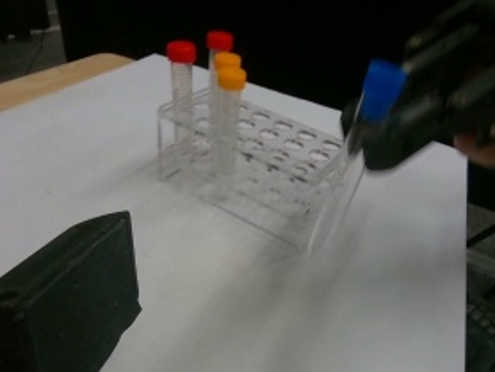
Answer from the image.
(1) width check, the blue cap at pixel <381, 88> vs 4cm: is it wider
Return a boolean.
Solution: false
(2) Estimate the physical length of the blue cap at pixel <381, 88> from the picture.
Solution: around 2.5cm
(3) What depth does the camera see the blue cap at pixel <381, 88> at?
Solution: around 16.4cm
